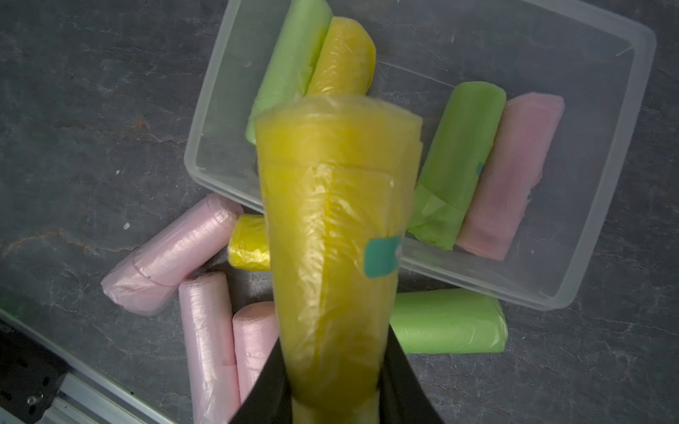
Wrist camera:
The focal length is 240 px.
Is the green roll seen at (x=460, y=147) more than 7 centimetres in width? (yes/no) -> no
Report the depth value at the pink roll seen at (x=531, y=115). Tell me briefly. -> Around 20.9 centimetres.
